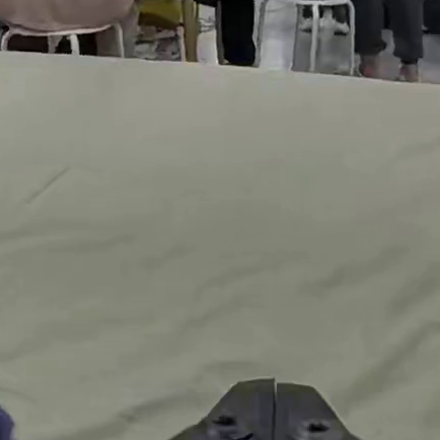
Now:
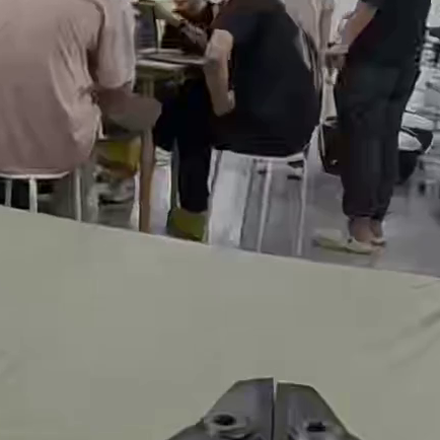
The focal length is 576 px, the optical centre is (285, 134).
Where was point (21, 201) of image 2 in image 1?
[62, 51]
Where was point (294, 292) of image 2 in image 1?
[347, 102]
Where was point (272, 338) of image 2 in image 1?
[326, 140]
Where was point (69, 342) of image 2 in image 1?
[112, 154]
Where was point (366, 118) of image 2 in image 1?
out of view
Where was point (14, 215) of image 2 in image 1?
[55, 61]
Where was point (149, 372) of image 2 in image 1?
[197, 174]
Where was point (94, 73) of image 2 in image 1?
out of view
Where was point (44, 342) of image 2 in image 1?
[85, 156]
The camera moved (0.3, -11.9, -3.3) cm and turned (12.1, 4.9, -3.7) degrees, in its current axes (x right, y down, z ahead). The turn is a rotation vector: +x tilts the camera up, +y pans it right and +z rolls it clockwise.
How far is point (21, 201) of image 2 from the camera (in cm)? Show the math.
Same point in image 1: (62, 51)
Lens distortion: too large to triangulate
Depth ≈ 155.8 cm
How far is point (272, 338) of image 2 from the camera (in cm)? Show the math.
Same point in image 1: (326, 140)
Lens distortion: too large to triangulate
Depth ≈ 79.5 cm
